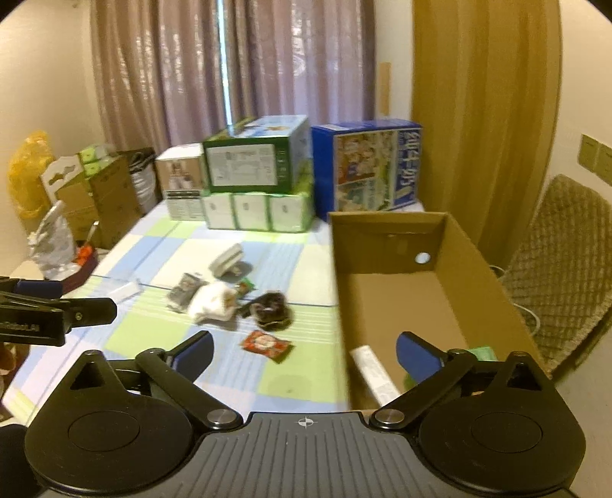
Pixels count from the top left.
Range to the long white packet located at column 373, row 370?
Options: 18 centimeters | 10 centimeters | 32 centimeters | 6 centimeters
32 centimeters
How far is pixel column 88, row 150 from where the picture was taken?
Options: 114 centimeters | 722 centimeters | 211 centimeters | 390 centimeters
114 centimeters
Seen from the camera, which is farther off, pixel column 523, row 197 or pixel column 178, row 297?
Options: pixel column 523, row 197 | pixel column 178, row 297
pixel column 523, row 197
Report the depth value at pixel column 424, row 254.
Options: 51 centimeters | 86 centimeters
51 centimeters
